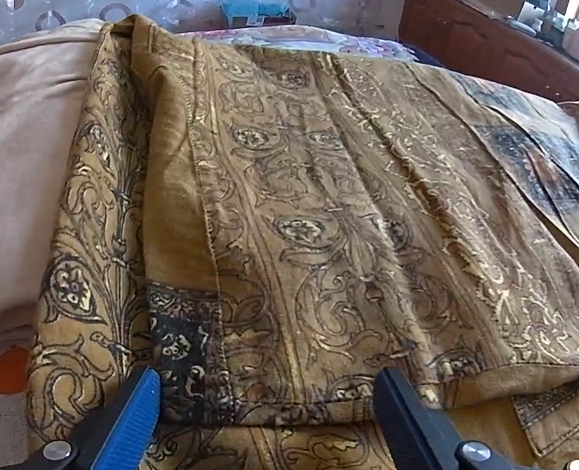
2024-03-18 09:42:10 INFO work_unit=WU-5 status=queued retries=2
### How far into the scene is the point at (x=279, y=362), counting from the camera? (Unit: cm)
12.0 cm

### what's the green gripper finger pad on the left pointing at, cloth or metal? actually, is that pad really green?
blue

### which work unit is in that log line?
the work unit in the log line is WU-5.

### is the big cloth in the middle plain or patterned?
patterned

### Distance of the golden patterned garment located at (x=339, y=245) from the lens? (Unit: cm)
15.6 cm

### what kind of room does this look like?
a bedroom or living area

